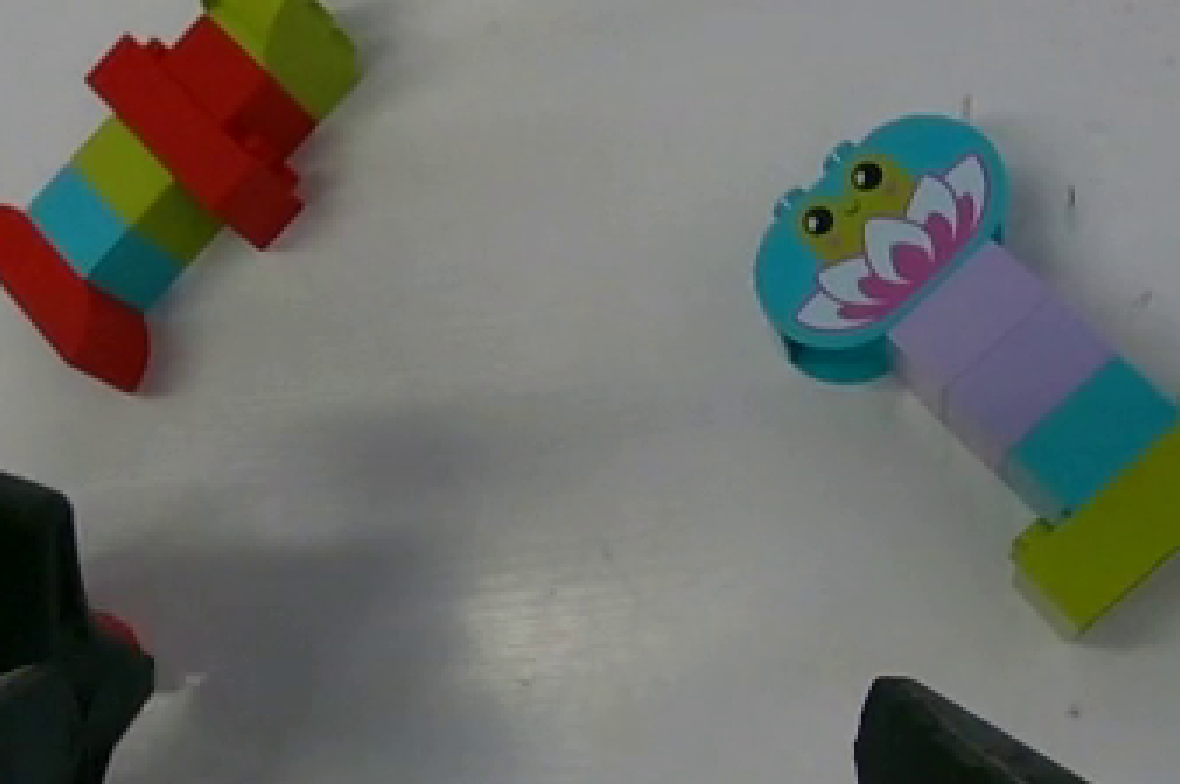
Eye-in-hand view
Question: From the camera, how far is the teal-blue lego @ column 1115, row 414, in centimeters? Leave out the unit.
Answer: 29.2

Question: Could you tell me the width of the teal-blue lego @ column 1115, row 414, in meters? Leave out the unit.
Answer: 0.018

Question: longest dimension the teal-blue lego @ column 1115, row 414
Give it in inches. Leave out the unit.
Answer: 1.4

